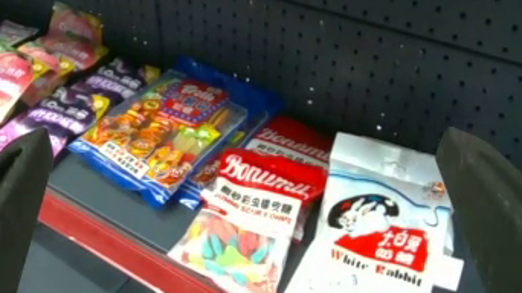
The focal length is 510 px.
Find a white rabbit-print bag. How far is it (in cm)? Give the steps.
Location: (359, 292)
Edges: (318, 225), (440, 259)
Span in pixels = sqrt((440 - 318)^2 + (259 - 225)^2) = 127 px
True span: about 11.7 cm
Depth = focal length * true span / span in pixels = 510 * 11.7 / 127 = 47.0 cm
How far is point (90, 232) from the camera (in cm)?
59.1
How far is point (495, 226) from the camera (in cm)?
10.5
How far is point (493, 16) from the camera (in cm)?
50.2
